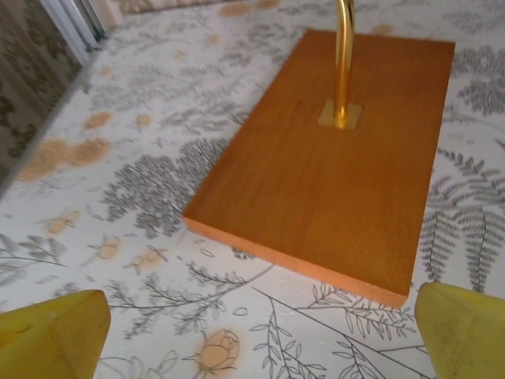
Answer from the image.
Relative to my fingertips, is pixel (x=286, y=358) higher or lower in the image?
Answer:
lower
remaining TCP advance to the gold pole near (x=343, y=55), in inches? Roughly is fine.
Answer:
5 inches
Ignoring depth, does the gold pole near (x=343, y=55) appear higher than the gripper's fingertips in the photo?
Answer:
yes
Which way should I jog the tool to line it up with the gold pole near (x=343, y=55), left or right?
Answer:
right
